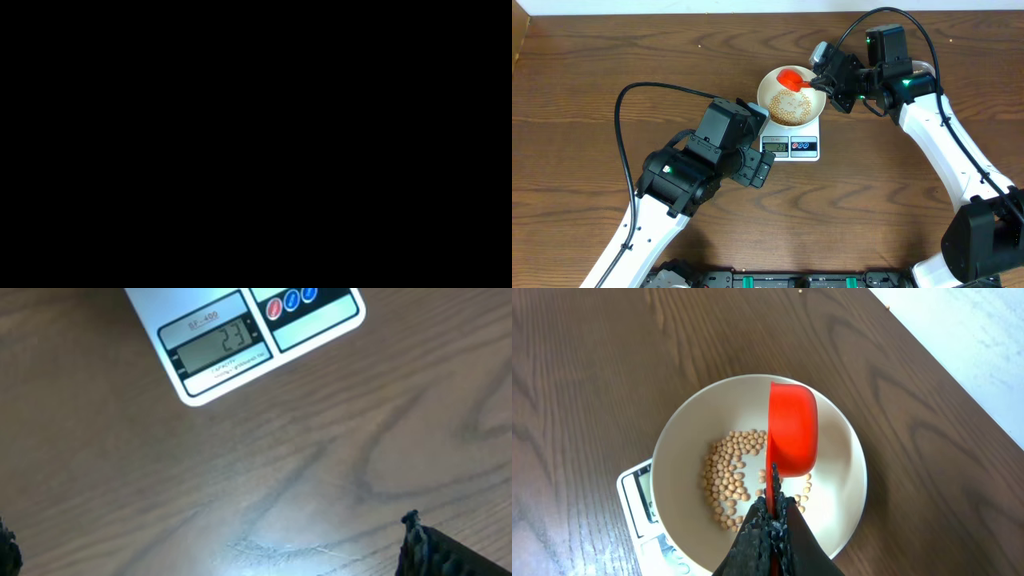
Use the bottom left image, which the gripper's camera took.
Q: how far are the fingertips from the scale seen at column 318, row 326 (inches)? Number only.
10
